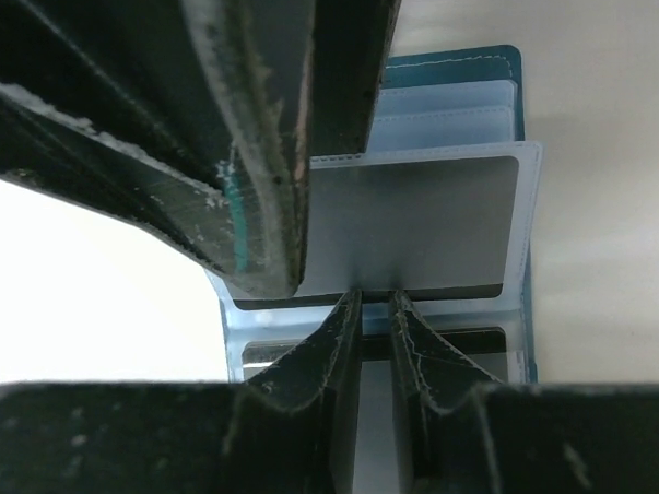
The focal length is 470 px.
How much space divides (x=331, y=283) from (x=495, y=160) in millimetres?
62

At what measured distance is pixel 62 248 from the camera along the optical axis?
172 mm

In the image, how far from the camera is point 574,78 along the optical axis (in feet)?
0.456

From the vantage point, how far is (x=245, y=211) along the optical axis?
0.068m

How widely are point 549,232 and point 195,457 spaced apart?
0.140 metres

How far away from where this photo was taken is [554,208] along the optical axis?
14.5cm

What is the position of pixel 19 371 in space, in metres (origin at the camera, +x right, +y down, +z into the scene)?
(-0.110, 0.044, 0.181)

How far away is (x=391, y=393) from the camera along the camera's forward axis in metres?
0.153

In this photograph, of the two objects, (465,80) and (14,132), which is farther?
(465,80)

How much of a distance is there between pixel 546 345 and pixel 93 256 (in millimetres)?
157

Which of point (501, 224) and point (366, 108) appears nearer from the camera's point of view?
point (366, 108)

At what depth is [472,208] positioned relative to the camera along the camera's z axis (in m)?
0.133

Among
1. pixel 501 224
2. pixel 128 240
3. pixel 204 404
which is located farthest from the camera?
pixel 128 240

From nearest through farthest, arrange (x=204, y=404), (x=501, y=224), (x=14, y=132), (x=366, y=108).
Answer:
1. (x=204, y=404)
2. (x=14, y=132)
3. (x=366, y=108)
4. (x=501, y=224)

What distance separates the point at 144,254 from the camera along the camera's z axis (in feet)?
0.551

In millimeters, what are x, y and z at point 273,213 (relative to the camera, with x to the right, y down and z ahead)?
(-7, -5, 66)

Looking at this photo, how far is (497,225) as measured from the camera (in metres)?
0.135

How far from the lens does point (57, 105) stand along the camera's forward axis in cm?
5.4

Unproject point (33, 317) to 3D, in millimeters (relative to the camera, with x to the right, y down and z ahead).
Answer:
(-104, 25, 178)

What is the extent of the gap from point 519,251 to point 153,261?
4.76 inches

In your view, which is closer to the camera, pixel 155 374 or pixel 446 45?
pixel 446 45

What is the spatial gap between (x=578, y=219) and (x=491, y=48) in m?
0.061

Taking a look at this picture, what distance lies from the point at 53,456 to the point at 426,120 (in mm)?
129
